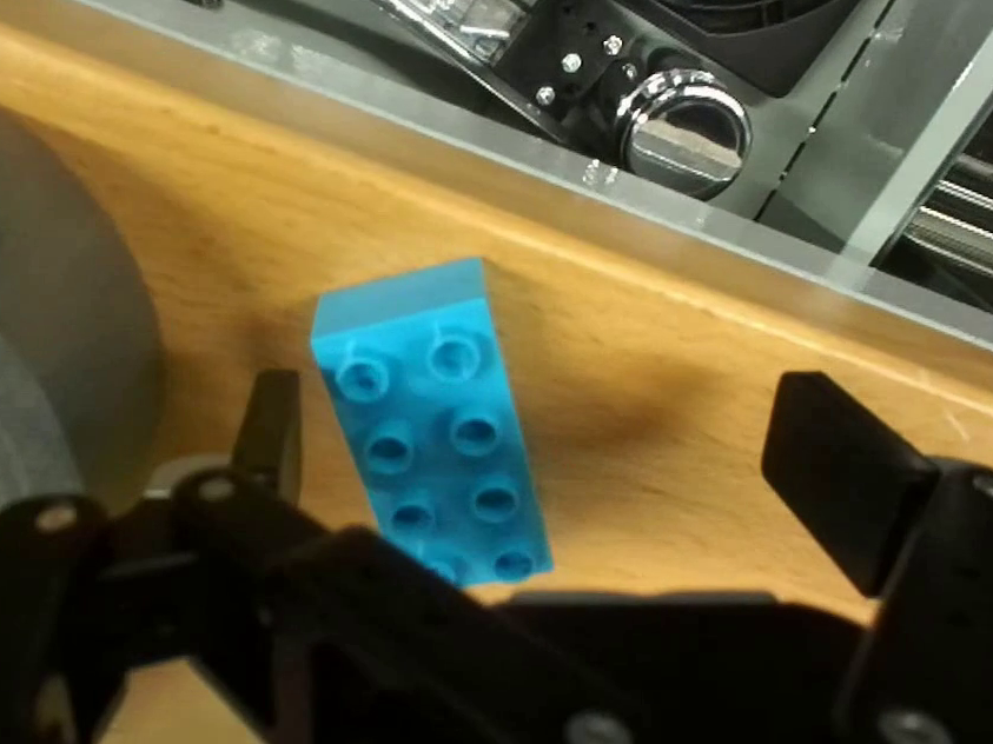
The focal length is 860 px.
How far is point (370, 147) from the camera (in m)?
0.17
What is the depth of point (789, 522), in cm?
19.3
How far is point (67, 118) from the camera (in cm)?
15.4
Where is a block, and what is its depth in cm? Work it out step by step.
Location: (438, 432)
Endpoints: (350, 454), (516, 414)
Apparent size = sqrt((516 - 350)**2 + (454 - 414)**2) = 171 px
Physical size ~ 3.1 cm
Distance from the camera = focal length * physical size / apparent size = 860 * 3.1 / 171 = 15.6 cm
